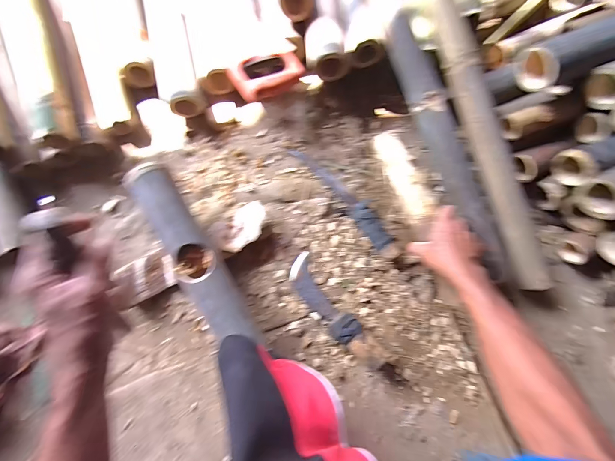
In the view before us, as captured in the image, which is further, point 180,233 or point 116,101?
point 116,101

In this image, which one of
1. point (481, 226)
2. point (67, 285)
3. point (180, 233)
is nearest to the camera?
point (67, 285)

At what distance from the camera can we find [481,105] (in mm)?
574

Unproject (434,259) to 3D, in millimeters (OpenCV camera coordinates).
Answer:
(204, 47, 496)

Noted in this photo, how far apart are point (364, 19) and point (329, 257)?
460 millimetres

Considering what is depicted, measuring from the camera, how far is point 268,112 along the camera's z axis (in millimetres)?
640

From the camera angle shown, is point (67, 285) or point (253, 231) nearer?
point (67, 285)

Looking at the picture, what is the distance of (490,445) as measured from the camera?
0.537 m

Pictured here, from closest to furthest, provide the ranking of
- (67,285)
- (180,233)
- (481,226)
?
(67,285), (180,233), (481,226)

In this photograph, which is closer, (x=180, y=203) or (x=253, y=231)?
(x=180, y=203)

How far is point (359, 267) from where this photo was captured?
23.73 inches

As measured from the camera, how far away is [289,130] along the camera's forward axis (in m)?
0.647

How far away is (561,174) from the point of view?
581 millimetres

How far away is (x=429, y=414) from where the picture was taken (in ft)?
1.820

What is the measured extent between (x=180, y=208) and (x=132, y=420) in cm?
38.5

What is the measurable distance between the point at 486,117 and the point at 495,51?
23.8 centimetres

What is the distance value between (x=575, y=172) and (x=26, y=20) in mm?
1106

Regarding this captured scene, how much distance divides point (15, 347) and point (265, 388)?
0.603 metres

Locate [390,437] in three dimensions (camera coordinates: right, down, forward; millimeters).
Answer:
(148, 370, 550)

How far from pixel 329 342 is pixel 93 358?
0.386 metres

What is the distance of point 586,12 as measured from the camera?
24.23 inches

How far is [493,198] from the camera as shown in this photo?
1.916 feet

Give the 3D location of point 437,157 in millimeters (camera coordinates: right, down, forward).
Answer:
(248, -139, 583)
